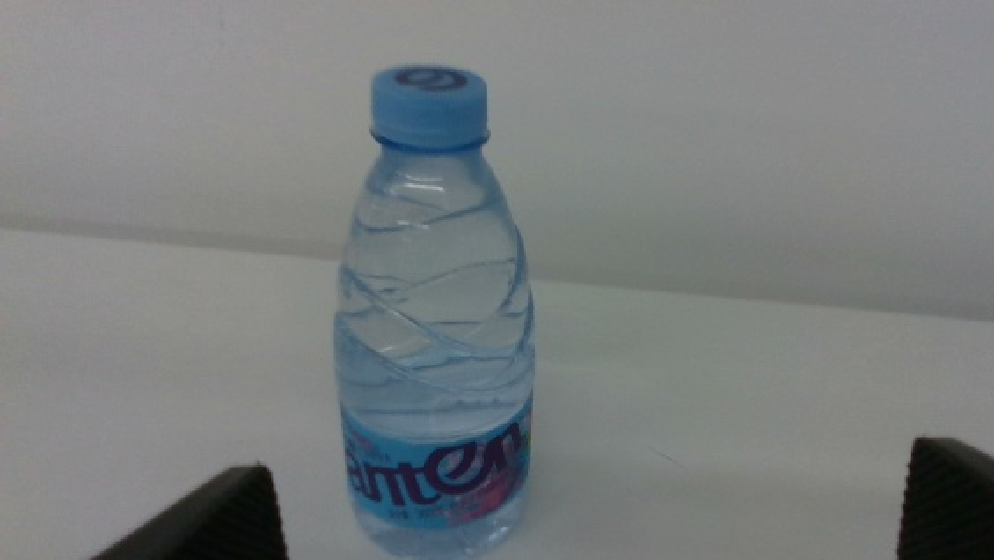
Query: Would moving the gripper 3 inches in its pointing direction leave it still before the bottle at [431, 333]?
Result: yes
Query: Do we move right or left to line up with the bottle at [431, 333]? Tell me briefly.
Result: Left, that's it.
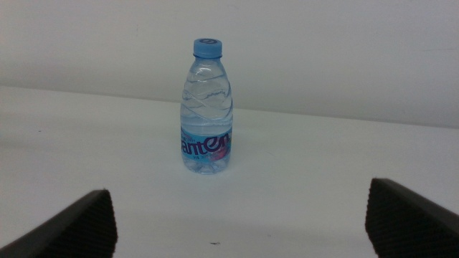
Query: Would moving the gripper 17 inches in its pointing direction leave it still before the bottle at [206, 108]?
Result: no
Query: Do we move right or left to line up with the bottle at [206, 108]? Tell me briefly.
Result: Left, that's it.
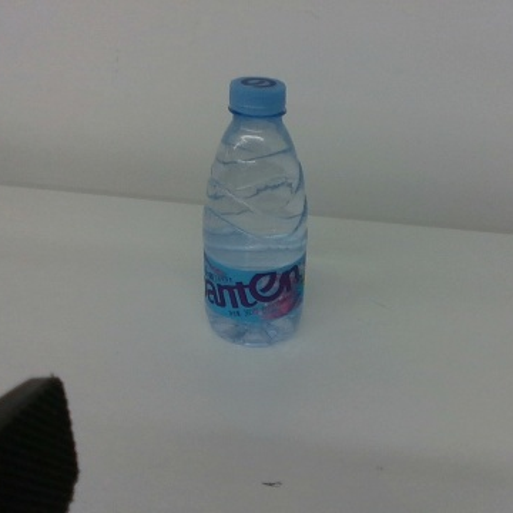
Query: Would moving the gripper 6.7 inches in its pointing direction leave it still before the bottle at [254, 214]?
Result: yes
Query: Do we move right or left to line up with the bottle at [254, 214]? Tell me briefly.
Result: Left, that's it.
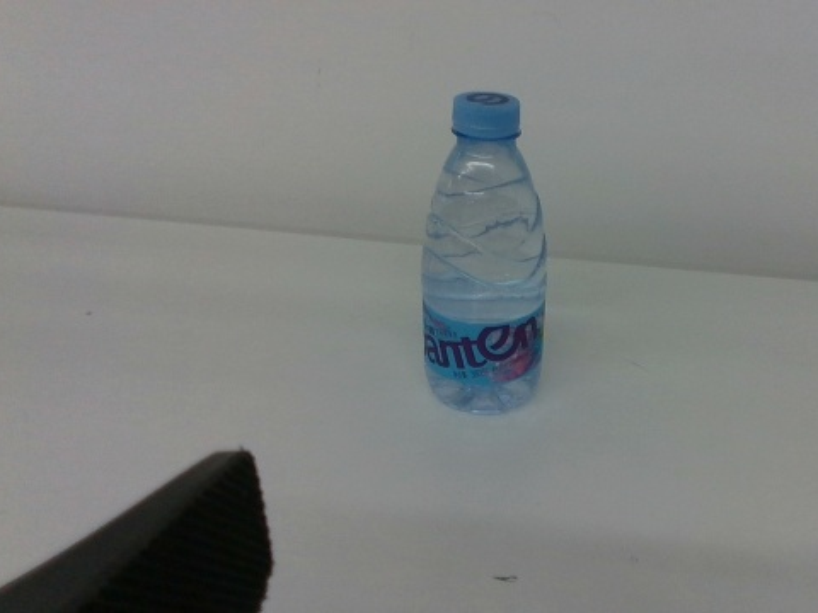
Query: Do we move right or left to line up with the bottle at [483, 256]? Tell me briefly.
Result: Left, that's it.
